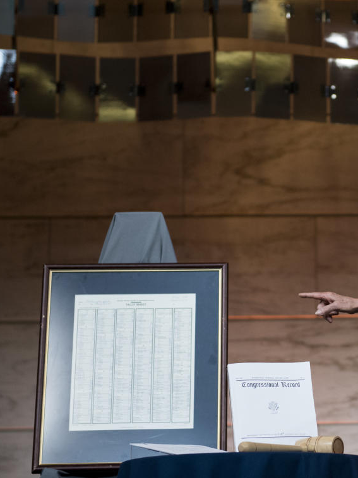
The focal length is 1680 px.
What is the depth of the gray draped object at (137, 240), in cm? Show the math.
Endpoints: (98, 260), (177, 260)
Real span ≈ 26.1 cm
Apparent span = 177 - 98 = 79 px
Depth = focal length * real span / apparent span = 1680 * 26.1 / 79 = 555.0 cm
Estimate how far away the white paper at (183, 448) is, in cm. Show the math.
Endpoints: (139, 448), (225, 451)
Real span ≈ 20.9 cm
Apparent span = sqrt((225 - 139)^2 + (451 - 448)^2) = 86 px
Depth = focal length * real span / apparent span = 1680 * 20.9 / 86 = 408.3 cm
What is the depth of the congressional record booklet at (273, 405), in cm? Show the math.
Endpoints: (230, 405), (314, 405)
Real span ≈ 21.9 cm
Apparent span = 314 - 230 = 84 px
Depth = focal length * real span / apparent span = 1680 * 21.9 / 84 = 438.0 cm
